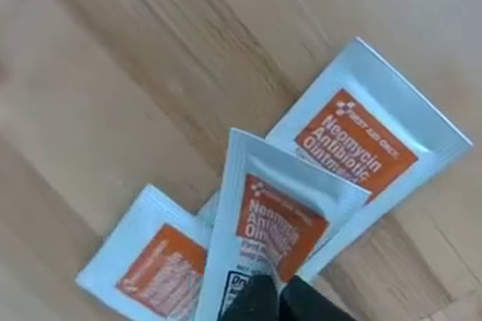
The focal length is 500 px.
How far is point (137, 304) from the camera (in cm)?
12.6
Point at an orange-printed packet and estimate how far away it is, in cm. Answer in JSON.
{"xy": [143, 272], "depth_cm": 12.2}
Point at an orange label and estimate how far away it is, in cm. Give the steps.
Pixel: (344, 140)
Endpoints: (318, 115), (390, 182)
Size in pixels = sqrt((390 - 318)**2 + (182 - 115)**2) = 98 px
Real size ~ 2.2 cm
Depth = focal length * real size / size in pixels = 500 * 2.2 / 98 = 11.2 cm
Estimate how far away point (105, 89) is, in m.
0.109
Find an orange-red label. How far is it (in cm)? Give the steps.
Pixel: (280, 225)
Endpoints: (241, 209), (308, 253)
Size in pixels = sqrt((308 - 241)**2 + (253 - 209)**2) = 80 px
Real size ~ 1.8 cm
Depth = focal length * real size / size in pixels = 500 * 1.8 / 80 = 11.2 cm
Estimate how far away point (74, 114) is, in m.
0.111
